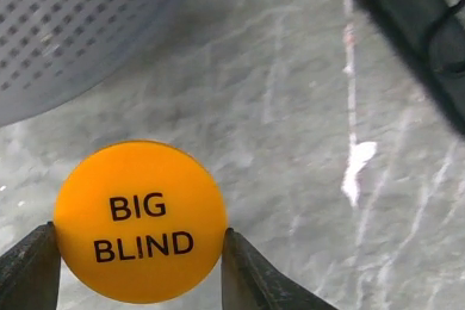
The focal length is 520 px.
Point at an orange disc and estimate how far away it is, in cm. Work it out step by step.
Location: (138, 212)
Edge pixels: (122, 142), (158, 302)
Size in pixels = √((158 − 122)² + (302 − 142)²) = 164 px
Physical size ≈ 4.6 cm
Depth = focal length × physical size ÷ size in pixels = 520 × 4.6 ÷ 164 = 14.6 cm
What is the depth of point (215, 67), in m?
0.23
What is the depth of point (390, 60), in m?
0.24
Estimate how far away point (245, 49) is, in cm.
22.9
